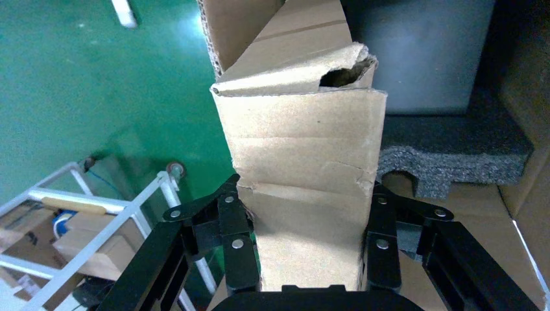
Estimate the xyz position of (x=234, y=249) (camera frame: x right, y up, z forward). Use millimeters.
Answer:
(-14, -31, 98)

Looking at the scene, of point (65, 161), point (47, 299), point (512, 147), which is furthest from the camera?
point (65, 161)

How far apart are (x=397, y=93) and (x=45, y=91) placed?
1.971 m

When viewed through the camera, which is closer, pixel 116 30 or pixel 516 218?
pixel 516 218

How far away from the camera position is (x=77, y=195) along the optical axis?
1411 mm

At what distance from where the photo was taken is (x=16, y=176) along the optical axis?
244.4cm

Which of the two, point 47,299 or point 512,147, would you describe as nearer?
point 512,147

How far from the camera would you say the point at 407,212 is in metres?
0.122

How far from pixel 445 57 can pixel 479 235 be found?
0.227m

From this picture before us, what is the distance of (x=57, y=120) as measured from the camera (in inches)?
70.26

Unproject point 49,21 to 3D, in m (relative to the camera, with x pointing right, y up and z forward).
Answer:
(-1.054, 0.644, 1.305)

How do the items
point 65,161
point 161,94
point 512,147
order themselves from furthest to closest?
point 65,161
point 161,94
point 512,147

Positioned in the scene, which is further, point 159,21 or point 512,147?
point 159,21

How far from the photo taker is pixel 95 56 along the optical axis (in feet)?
4.442

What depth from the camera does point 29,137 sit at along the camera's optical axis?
200.7 cm

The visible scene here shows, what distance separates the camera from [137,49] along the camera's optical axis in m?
1.256

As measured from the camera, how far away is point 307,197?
112mm

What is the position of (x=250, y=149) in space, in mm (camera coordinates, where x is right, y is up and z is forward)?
(-10, 3, 109)

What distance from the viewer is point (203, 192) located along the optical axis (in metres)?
1.789

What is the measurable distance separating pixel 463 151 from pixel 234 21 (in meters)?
0.300

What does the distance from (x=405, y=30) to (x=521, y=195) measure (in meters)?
0.243

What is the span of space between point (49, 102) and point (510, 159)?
2.152m

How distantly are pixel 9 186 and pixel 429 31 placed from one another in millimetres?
3531
